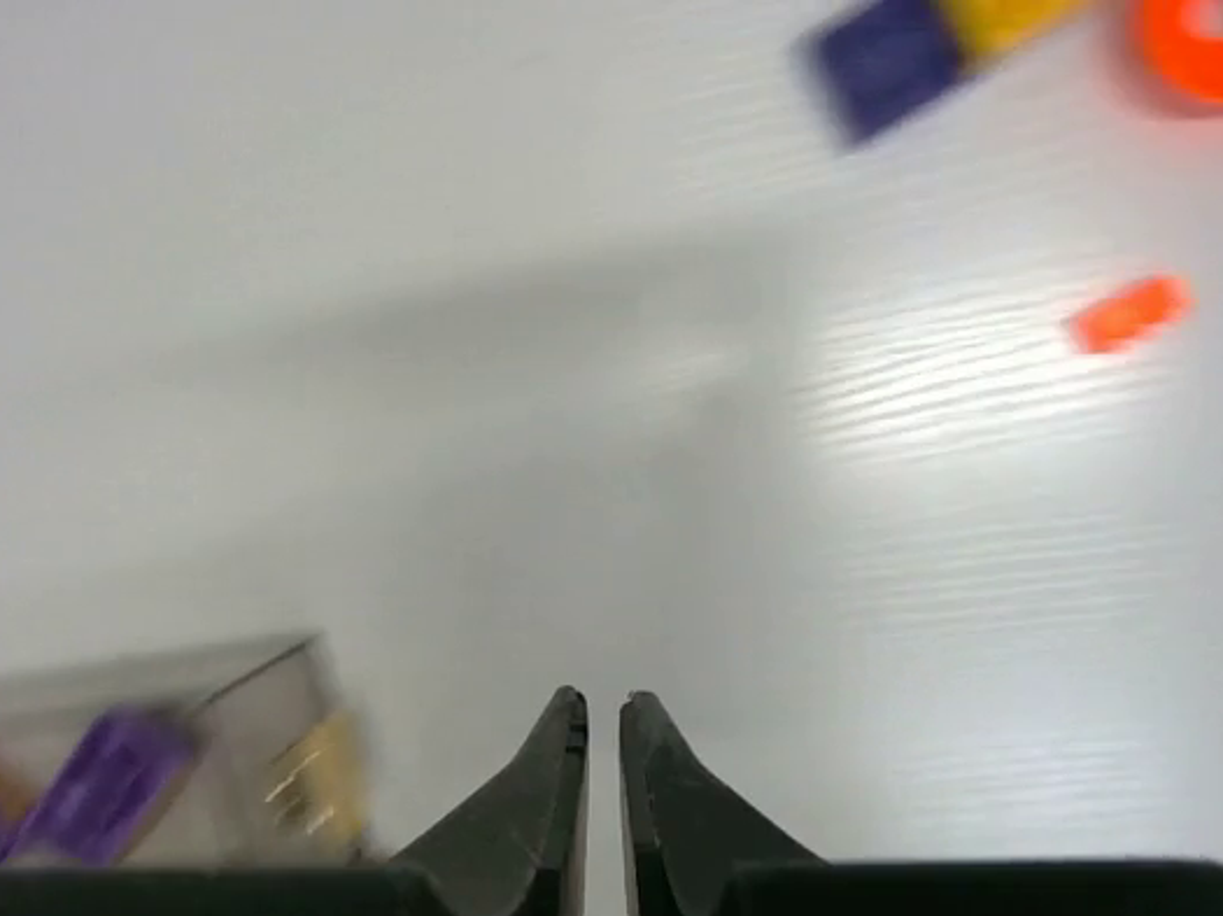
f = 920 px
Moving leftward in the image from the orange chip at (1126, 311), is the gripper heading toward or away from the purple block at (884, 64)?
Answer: Toward.
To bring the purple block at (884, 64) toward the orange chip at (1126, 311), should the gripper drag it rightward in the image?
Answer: Yes.
